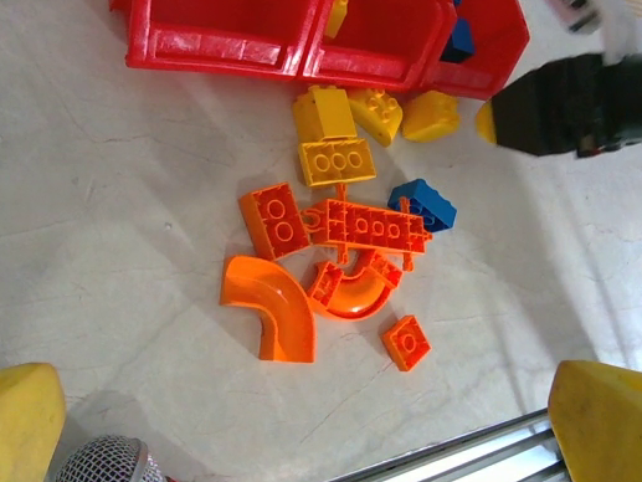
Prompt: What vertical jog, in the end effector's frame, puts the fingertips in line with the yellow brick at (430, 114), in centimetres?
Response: down 4.3

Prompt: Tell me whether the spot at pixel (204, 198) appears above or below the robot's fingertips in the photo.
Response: above

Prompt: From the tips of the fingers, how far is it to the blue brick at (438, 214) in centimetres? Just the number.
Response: 32.9

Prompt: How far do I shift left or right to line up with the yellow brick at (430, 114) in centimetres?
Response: right 11.2

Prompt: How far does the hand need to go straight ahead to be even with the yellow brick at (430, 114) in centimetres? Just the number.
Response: 34.4

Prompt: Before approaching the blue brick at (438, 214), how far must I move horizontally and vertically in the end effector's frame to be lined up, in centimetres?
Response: right 11.4; down 11.1

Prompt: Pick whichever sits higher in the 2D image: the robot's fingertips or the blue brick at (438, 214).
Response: the blue brick at (438, 214)

